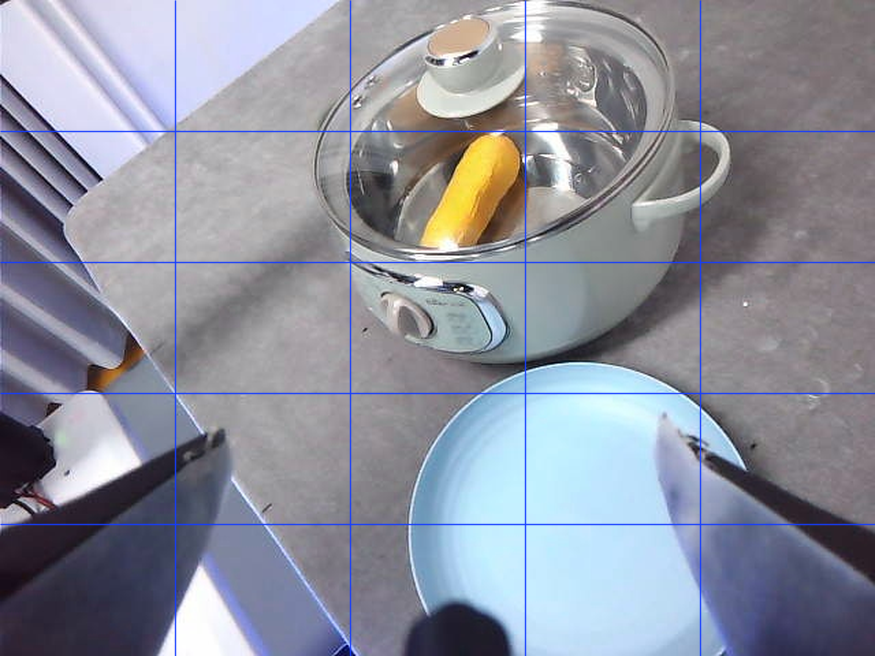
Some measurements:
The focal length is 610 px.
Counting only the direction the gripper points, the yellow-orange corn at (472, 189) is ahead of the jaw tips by 339 mm.
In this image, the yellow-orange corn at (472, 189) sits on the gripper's right.
